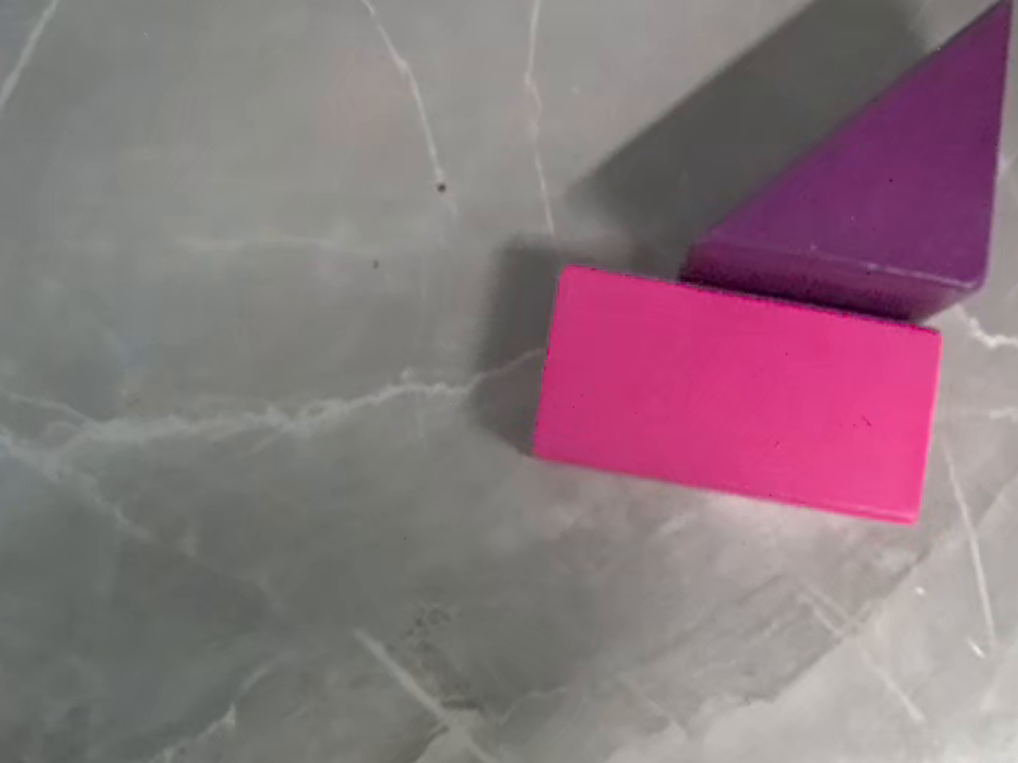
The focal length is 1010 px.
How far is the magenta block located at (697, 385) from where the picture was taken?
About 152 mm.

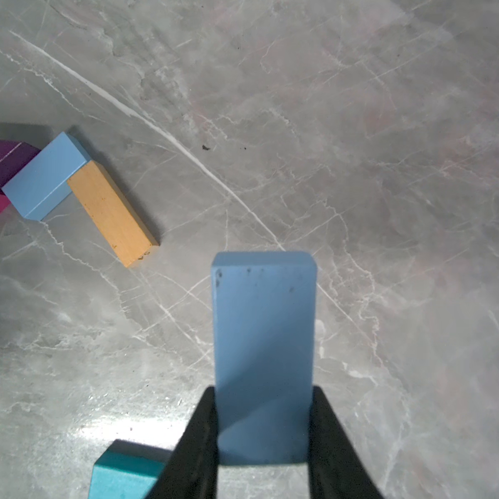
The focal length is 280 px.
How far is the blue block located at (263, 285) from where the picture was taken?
About 76 mm.

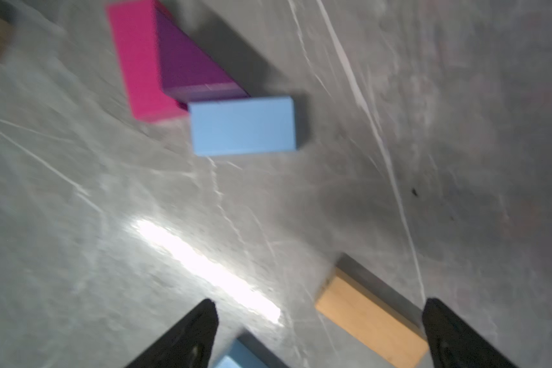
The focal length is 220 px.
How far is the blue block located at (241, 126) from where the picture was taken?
About 129 mm.

